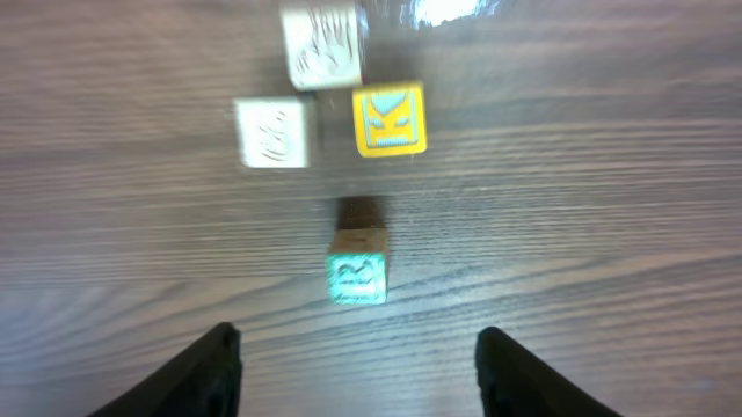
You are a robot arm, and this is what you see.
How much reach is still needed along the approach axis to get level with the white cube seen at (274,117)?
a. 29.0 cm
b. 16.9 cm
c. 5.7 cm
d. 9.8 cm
d. 9.8 cm

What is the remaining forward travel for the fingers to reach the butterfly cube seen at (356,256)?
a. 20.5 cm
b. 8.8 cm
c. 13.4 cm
b. 8.8 cm

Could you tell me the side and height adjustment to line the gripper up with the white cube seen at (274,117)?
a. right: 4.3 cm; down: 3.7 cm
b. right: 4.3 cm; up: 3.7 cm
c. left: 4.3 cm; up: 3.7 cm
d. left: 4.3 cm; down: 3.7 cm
c. left: 4.3 cm; up: 3.7 cm

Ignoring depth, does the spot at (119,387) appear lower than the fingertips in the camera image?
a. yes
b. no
a. yes

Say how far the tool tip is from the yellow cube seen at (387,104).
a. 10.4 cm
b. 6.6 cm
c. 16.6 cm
a. 10.4 cm

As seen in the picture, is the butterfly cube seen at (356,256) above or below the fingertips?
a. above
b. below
a. above

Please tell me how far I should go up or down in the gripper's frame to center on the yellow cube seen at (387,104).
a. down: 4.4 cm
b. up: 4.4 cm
b. up: 4.4 cm

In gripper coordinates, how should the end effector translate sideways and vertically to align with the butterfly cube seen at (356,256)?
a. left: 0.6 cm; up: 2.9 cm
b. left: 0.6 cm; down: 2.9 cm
b. left: 0.6 cm; down: 2.9 cm

